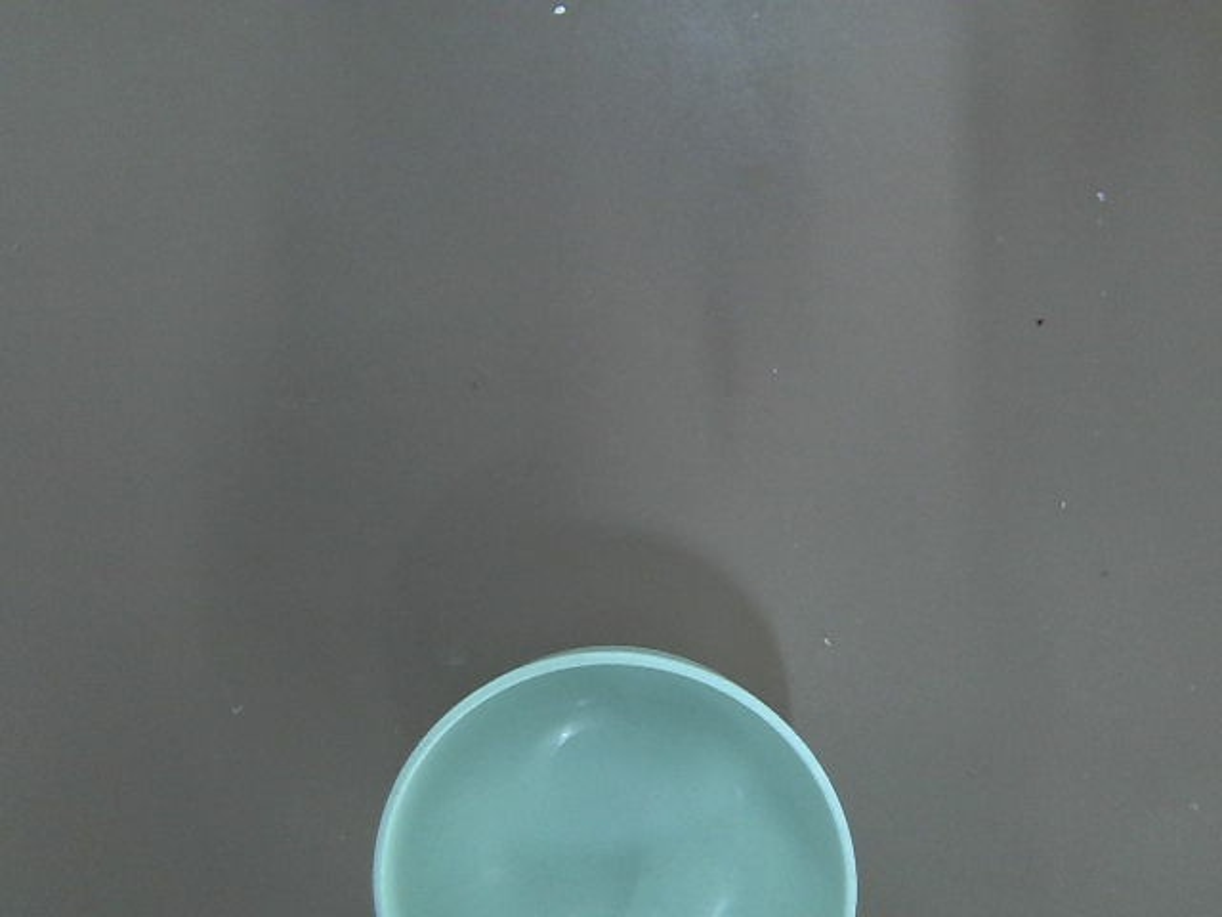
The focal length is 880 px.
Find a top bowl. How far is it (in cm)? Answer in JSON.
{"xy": [604, 782], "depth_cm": 29.6}
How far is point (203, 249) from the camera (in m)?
0.289
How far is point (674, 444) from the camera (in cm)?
29.0
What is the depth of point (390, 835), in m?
0.247
